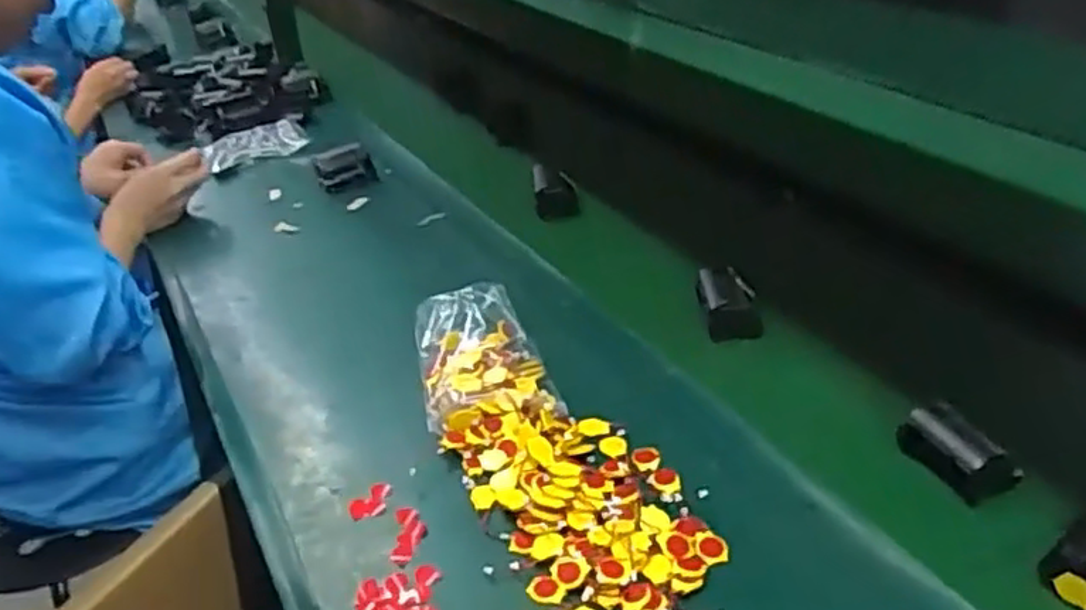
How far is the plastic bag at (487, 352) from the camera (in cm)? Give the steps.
Edges: (419, 304), (440, 434)
True span ≈ 11.2 cm
Span in the image = √((440 − 419)² + (434 − 304)²) = 132 px
Focal length ≈ 880 px
Depth = focal length × true span ÷ span in the image = 880 × 11.2 ÷ 132 = 74.7 cm
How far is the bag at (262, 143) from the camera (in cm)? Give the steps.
Edges: (204, 159), (306, 132)
True span ≈ 15.0 cm
Span in the image = √((306 − 204)² + (159 − 132)²) = 106 px
Depth = focal length × true span ÷ span in the image = 880 × 15.0 ÷ 106 = 124.5 cm
